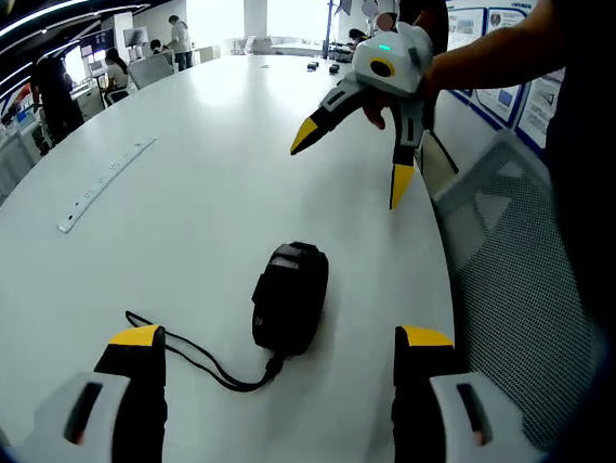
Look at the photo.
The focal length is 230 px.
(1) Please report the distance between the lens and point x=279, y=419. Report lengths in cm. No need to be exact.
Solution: 14
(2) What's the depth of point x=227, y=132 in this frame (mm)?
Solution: 425
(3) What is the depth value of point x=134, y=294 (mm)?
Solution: 190
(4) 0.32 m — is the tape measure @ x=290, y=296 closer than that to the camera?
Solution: yes
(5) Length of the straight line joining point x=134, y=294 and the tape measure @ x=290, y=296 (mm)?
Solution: 186
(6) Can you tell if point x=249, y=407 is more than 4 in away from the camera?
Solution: yes
